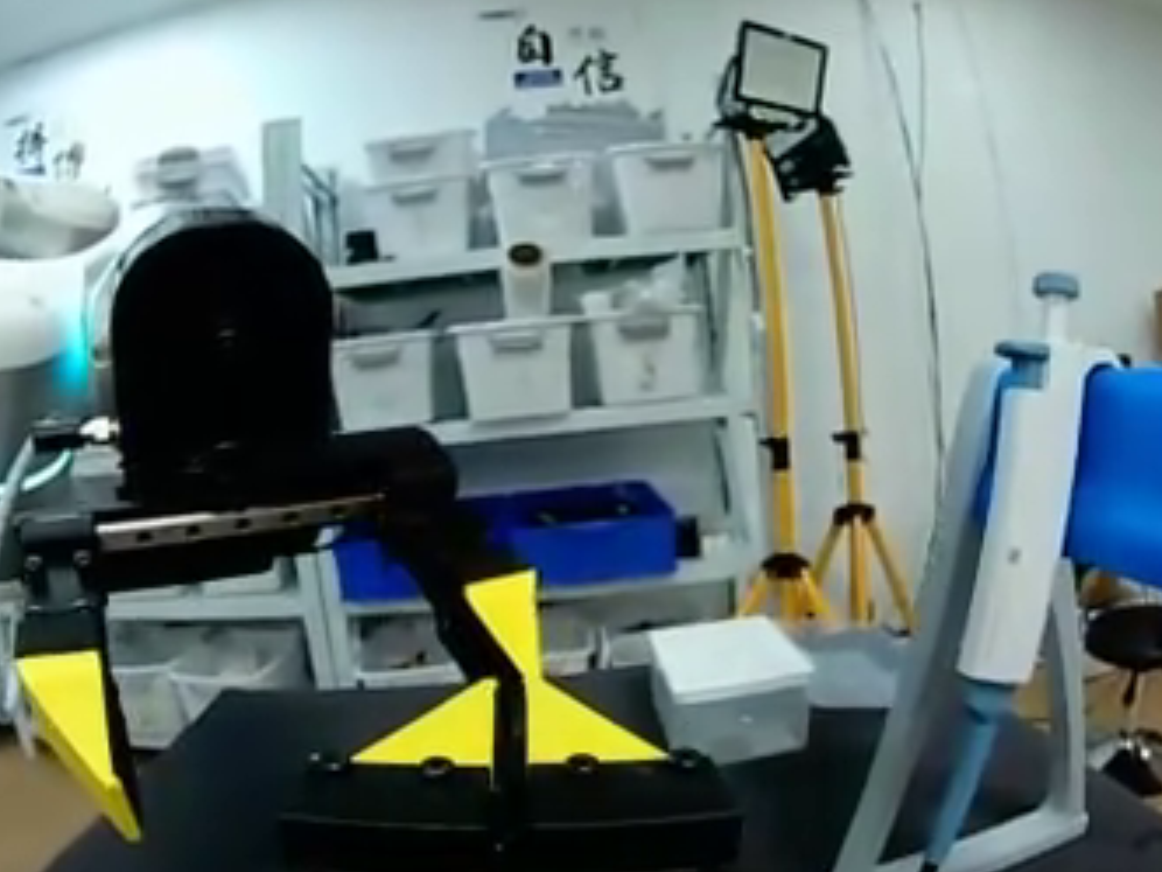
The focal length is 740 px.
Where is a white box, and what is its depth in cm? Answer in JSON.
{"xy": [512, 358], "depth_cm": 172.6}
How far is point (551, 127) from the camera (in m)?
2.281
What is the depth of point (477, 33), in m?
2.284
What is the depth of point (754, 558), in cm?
187.1
